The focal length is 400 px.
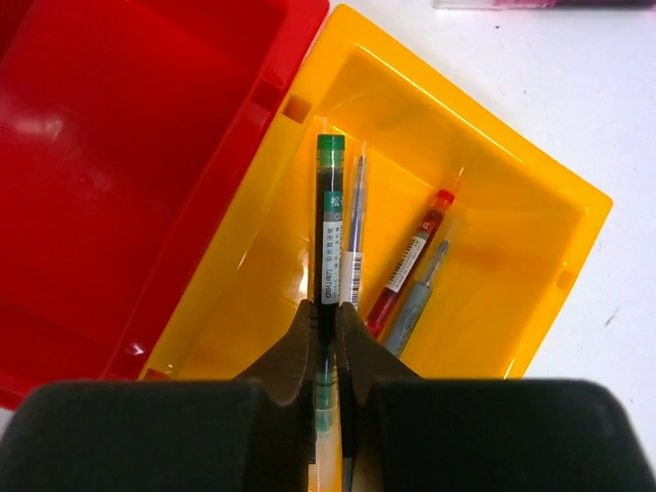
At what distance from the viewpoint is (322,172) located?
0.120 meters

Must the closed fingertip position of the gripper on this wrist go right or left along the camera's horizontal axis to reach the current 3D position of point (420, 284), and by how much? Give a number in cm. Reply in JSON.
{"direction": "right", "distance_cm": 4.7}

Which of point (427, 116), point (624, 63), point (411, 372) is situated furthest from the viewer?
point (624, 63)

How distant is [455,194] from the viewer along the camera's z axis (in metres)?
0.202

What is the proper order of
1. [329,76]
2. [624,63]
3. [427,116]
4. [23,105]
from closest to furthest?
[329,76] < [427,116] < [23,105] < [624,63]

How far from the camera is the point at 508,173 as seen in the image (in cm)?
15.2

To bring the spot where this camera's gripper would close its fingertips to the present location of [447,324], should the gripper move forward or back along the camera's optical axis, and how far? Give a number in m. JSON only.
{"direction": "forward", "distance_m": 0.043}

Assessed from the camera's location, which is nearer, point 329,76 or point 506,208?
point 329,76

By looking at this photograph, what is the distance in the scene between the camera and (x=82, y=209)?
177 mm

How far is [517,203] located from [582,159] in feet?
0.293

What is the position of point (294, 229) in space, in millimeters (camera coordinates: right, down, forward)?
(-19, -10, 196)

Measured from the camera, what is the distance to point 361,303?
20.6cm

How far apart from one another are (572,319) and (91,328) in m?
0.257

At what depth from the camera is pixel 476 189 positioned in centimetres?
18.2

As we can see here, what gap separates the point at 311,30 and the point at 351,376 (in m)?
0.098

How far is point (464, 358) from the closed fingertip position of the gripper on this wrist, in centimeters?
6.7

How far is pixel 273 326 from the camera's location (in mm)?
197

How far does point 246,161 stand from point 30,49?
0.411 feet

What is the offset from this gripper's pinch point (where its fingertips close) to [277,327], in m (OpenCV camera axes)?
(-0.025, 0.015, 0.049)

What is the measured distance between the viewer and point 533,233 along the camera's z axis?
0.165m

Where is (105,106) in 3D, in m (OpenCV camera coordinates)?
(-0.100, -0.063, 0.175)

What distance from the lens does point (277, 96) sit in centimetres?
11.9

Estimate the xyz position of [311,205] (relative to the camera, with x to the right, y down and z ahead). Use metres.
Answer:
(-0.011, -0.021, 0.197)

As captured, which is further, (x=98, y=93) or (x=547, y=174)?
(x=98, y=93)

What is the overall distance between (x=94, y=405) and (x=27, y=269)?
18.2 centimetres

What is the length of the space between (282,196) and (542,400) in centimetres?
17.0

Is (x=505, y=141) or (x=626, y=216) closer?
(x=505, y=141)
